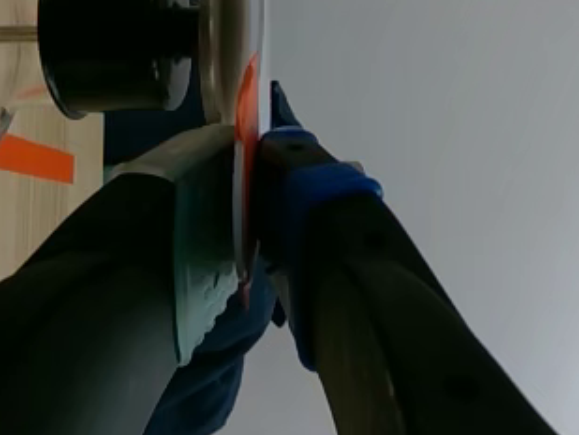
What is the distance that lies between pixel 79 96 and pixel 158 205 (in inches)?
2.88

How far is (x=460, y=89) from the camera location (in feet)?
3.556

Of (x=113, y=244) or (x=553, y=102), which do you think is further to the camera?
(x=553, y=102)

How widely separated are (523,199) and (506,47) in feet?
0.963

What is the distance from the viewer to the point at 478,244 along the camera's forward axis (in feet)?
4.238

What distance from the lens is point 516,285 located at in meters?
1.357

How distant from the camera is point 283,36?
1.045m

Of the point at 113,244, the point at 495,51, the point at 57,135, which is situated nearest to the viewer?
the point at 113,244

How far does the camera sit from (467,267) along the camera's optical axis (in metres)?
1.331

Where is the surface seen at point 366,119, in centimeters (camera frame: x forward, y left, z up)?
(113.1, -12.0, 15.4)

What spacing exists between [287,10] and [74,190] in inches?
24.00

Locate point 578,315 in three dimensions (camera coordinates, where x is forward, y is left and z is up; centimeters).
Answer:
(140.1, -55.1, -18.7)

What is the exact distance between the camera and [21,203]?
0.413 meters

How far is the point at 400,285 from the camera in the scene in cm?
8.2

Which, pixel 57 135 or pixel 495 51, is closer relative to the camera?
pixel 57 135

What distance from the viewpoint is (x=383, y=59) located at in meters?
1.060

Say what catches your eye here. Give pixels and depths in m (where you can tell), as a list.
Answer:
- black stopper (113, 32): 0.152 m
- metal cap (220, 15)

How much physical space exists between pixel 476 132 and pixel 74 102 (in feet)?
3.402
